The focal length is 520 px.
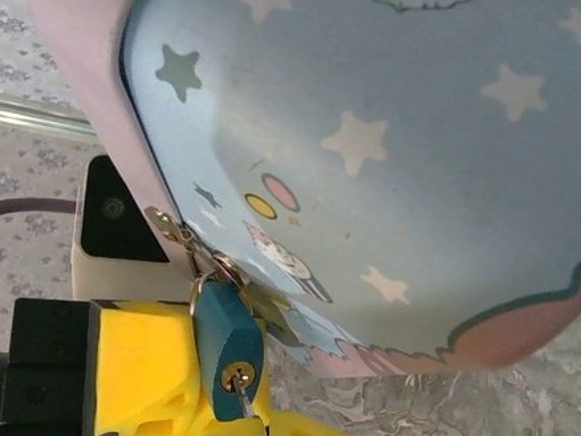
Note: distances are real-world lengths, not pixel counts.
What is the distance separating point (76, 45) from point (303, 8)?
0.028 metres

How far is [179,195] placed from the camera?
3.77 inches

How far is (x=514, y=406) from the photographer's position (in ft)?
0.658

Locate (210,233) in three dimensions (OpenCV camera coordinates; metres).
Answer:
(-0.017, 0.003, 0.107)

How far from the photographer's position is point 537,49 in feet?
0.164

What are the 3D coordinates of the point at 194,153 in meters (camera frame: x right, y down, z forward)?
(-0.013, -0.009, 0.068)

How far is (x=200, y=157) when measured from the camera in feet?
0.224

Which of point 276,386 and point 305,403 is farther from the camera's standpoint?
point 276,386

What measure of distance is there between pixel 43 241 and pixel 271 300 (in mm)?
782

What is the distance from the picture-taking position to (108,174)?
0.660 ft

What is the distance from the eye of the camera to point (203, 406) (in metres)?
0.131

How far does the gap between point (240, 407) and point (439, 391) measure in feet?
0.498

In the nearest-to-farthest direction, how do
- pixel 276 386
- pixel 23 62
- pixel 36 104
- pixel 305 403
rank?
pixel 305 403, pixel 276 386, pixel 23 62, pixel 36 104

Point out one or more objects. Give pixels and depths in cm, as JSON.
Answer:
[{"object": "box", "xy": [431, 127], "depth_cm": 5.0}, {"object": "key", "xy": [246, 398], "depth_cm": 11.4}]

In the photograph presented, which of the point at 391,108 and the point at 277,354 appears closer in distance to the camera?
the point at 391,108

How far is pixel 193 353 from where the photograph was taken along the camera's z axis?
12.5 cm

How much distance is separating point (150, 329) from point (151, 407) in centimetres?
2.0

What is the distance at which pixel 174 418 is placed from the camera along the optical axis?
0.427ft
